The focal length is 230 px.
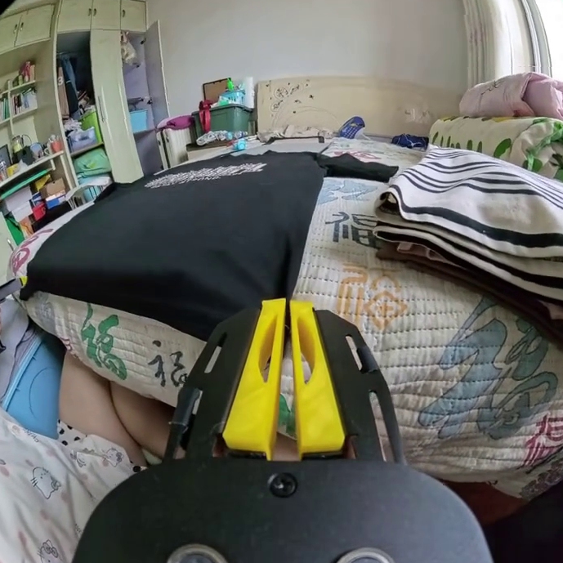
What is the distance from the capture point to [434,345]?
0.474 feet

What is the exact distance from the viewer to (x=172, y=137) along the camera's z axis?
5.976 feet

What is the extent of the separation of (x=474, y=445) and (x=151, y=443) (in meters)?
0.506

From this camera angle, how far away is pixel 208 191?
370 millimetres

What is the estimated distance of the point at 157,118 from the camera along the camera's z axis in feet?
6.862

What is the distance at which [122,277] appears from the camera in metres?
0.206

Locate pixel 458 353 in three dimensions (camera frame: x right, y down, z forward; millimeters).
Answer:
(135, 51, 137)

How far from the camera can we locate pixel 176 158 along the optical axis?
1.933m

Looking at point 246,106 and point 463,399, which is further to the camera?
point 246,106

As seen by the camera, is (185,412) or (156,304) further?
(156,304)

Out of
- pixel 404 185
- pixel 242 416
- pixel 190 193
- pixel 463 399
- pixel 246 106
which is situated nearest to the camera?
pixel 242 416

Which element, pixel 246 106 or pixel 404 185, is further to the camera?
pixel 246 106

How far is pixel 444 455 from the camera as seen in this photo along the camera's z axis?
0.472 ft

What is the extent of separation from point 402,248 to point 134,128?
9.866 feet

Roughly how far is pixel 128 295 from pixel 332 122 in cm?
211.3

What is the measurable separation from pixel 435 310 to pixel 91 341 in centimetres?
40.5

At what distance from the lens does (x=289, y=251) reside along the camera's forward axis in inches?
8.59

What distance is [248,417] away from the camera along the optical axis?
0.061 metres

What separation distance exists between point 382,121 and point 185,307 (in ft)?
7.100

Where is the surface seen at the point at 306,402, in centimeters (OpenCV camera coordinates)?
(0.8, 3.8, 6.6)

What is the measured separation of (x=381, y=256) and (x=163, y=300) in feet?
0.670

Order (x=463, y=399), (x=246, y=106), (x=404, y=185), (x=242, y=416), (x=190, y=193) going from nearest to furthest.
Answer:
(x=242, y=416)
(x=463, y=399)
(x=404, y=185)
(x=190, y=193)
(x=246, y=106)

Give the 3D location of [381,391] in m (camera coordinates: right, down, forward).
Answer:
(0.034, 0.036, 0.067)
